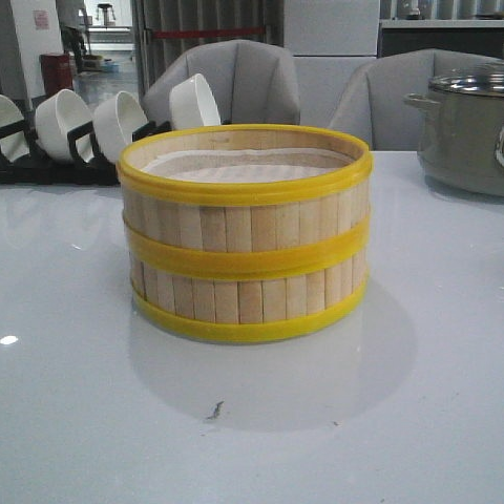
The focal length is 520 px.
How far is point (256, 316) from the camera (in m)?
0.392
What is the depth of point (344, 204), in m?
0.393
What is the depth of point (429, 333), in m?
0.418
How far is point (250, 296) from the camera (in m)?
0.386
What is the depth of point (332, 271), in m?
0.406
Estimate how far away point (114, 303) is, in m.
0.464
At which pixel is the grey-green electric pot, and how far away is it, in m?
(475, 146), 0.665 m
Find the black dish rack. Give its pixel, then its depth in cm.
(71, 167), 78.7 cm
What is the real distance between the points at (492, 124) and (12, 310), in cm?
57.7
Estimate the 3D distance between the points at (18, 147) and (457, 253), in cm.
71.3
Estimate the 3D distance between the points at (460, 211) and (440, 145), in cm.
9.9
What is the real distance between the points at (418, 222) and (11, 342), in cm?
45.9
